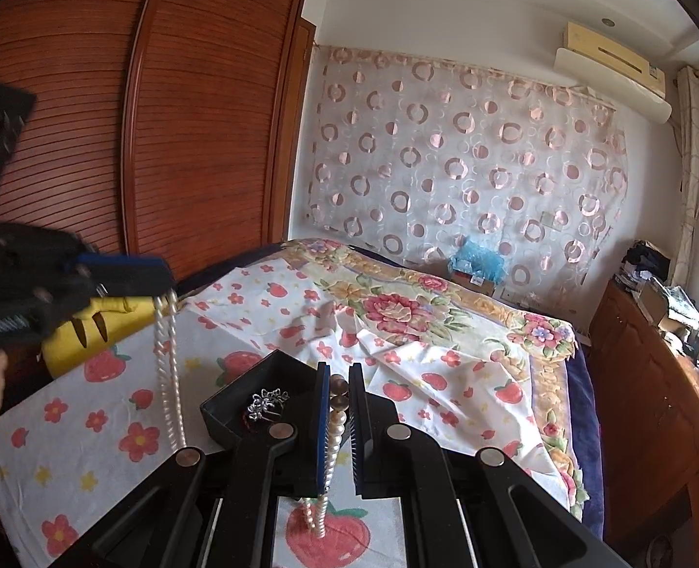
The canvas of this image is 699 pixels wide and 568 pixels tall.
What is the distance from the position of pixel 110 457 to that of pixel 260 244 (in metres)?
1.254

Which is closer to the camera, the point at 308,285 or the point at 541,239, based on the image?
the point at 308,285

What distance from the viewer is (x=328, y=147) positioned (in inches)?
81.88

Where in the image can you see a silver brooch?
(267, 402)

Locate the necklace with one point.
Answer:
(333, 438)

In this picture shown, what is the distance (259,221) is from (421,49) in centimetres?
162.2

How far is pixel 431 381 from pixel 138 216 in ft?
3.330

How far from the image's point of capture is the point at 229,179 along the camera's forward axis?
107.5cm

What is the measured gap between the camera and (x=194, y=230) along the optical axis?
0.999 m

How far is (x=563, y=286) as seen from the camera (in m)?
1.645

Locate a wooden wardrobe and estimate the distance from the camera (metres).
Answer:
(203, 131), 0.865 metres

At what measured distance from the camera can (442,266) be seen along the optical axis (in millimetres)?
2049

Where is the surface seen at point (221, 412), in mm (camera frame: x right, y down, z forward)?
(-138, 138, 282)

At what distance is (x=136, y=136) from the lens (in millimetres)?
637

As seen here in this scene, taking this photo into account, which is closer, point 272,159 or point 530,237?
point 272,159

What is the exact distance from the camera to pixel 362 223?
218.6 centimetres

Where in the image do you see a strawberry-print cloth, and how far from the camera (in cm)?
(112,399), 27.8 cm

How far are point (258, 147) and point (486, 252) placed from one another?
1524 millimetres

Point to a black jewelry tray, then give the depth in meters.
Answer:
(237, 399), 0.305 meters

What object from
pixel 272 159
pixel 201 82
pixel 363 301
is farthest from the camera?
pixel 272 159

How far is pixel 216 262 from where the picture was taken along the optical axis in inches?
45.64

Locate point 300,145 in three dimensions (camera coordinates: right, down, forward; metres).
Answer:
(-0.371, -1.092, 2.158)
